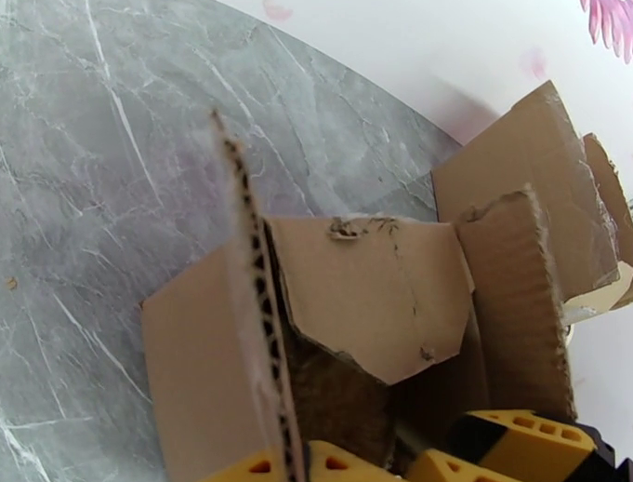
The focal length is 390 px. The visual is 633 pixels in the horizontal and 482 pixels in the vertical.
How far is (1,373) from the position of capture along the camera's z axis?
184mm

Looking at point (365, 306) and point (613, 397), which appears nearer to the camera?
point (365, 306)

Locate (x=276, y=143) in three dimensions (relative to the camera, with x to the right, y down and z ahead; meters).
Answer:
(-0.040, -0.099, 0.390)

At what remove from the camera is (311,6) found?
434 millimetres

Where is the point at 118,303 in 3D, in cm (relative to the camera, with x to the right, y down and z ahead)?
(-14.2, 4.3, 25.3)

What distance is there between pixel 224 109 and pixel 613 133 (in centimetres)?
64.6

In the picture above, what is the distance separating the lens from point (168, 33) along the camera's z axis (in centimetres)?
36.5

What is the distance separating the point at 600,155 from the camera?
0.391 metres

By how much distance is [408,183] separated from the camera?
0.490 m

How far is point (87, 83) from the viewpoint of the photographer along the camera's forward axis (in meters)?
0.293

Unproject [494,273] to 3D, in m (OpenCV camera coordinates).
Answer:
(0.095, 0.016, 0.193)

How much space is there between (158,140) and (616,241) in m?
0.504

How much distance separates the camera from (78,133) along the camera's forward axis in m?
0.274

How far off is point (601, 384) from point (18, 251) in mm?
942

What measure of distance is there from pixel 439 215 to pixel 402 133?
0.126 meters

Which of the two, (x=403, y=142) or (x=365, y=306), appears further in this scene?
(x=403, y=142)

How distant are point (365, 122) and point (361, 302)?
389 millimetres

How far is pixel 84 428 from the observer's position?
0.205 metres

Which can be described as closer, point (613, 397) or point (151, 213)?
point (151, 213)

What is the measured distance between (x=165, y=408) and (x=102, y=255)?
0.399ft

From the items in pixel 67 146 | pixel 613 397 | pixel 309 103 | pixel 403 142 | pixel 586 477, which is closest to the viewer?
pixel 586 477

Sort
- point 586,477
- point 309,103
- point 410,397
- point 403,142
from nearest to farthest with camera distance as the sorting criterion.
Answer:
point 586,477 → point 410,397 → point 309,103 → point 403,142

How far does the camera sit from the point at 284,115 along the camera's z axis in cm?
41.2
